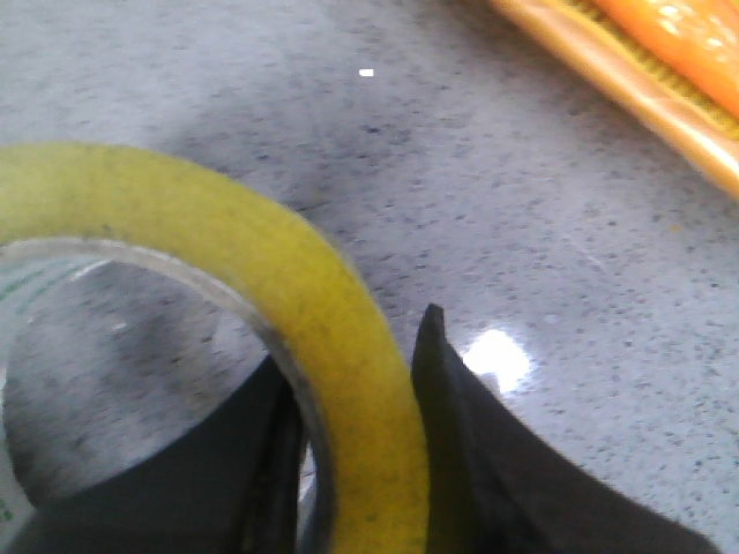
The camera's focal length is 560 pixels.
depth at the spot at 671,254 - 22 centimetres
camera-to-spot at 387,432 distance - 9 centimetres
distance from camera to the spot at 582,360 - 21 centimetres
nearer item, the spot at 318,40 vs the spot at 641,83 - the spot at 641,83
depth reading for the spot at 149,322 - 22 centimetres
